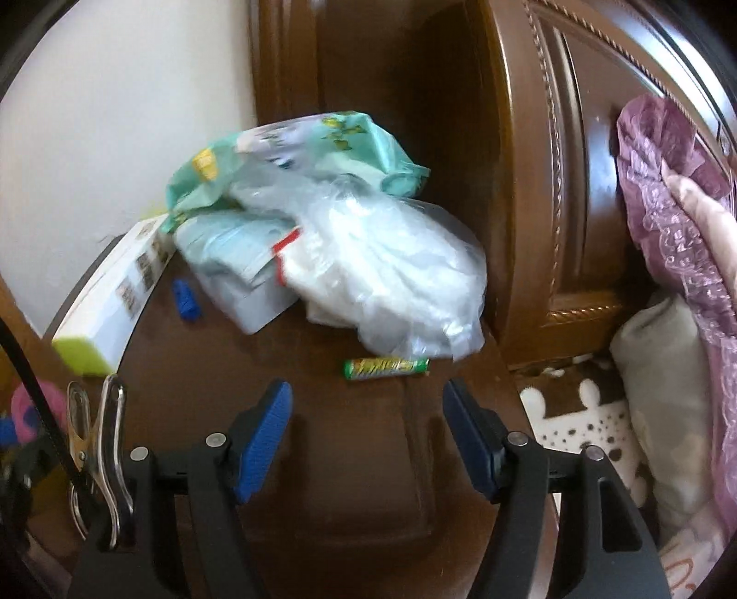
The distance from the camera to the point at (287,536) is 3.5 inches.
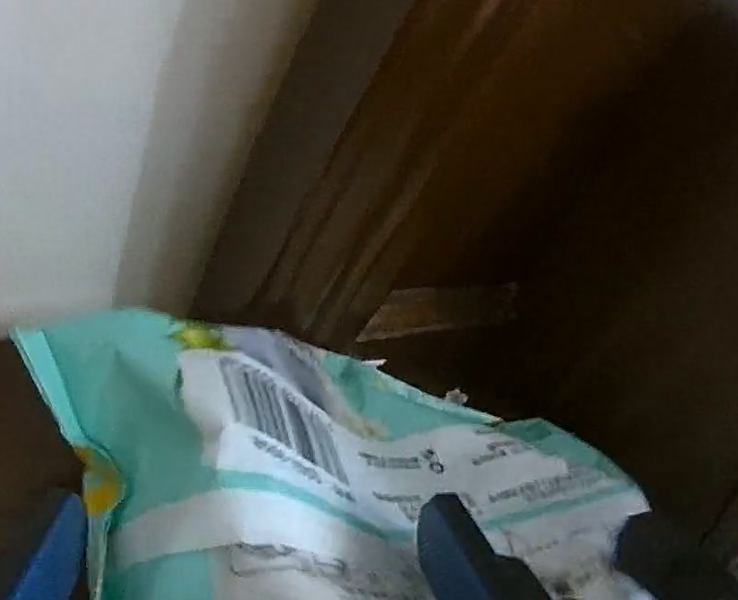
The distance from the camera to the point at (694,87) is 8.1 inches.
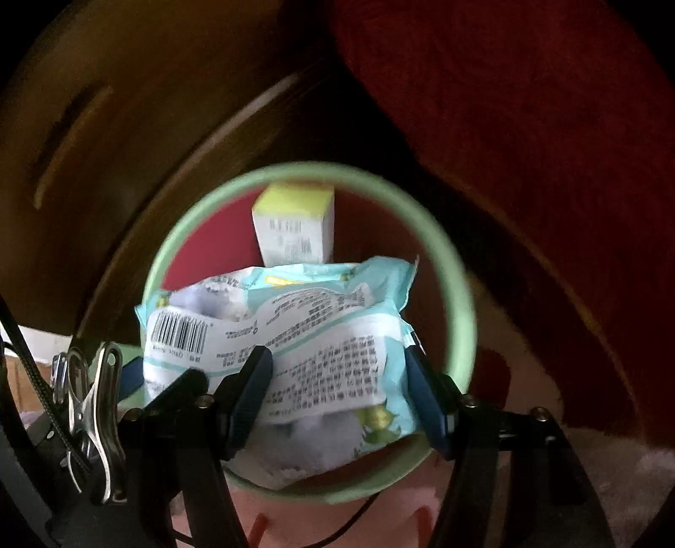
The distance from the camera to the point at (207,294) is 5.9 inches.
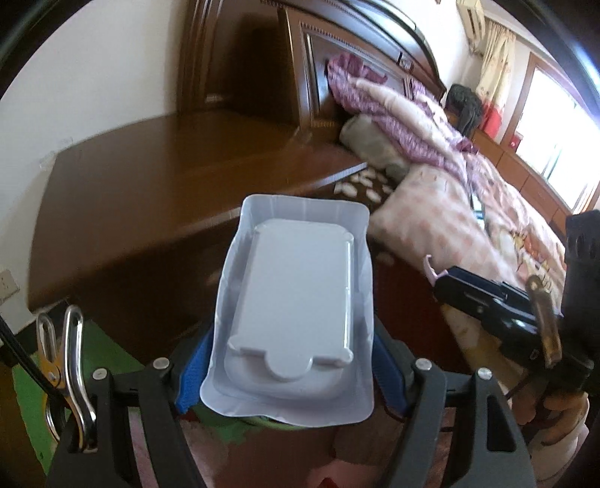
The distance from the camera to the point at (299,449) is 16.8 inches.
